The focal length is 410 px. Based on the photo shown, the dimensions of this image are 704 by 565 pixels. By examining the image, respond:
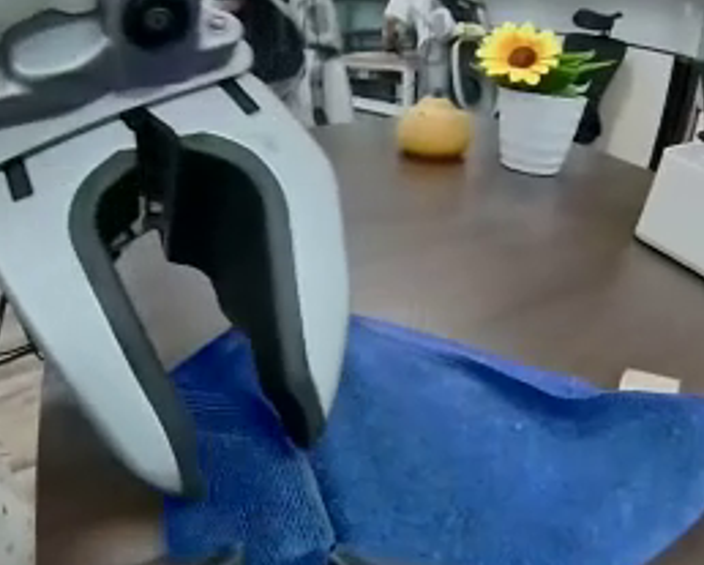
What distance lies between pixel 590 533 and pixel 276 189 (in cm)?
16.2

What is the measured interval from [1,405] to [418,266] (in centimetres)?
161.7

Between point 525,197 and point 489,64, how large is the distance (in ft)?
0.57

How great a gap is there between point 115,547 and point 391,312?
0.645ft

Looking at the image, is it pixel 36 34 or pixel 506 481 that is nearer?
pixel 36 34

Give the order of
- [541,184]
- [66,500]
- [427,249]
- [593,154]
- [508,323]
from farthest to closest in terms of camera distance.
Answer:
1. [593,154]
2. [541,184]
3. [427,249]
4. [508,323]
5. [66,500]

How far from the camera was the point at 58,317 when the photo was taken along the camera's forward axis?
8.2cm

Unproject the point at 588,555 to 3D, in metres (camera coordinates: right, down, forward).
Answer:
(0.090, 0.095, 0.123)

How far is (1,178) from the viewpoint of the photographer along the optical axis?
0.280ft

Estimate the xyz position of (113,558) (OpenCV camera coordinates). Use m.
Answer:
(-0.089, 0.103, 0.117)

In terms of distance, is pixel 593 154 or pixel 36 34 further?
pixel 593 154

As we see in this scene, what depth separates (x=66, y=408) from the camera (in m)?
0.18

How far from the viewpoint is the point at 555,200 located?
17.56 inches

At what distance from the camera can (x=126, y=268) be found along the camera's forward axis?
1.015ft

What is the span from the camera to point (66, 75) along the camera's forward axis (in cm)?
8.8

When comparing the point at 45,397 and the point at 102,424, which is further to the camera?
the point at 45,397

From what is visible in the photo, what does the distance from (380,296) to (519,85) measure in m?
0.36

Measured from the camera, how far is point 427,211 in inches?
15.76

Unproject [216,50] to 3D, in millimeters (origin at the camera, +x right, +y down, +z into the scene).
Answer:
(-38, -71, 114)

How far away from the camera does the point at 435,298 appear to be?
0.894 ft

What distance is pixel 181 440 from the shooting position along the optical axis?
0.283ft

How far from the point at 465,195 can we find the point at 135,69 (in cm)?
38.9

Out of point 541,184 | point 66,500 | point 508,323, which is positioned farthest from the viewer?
point 541,184
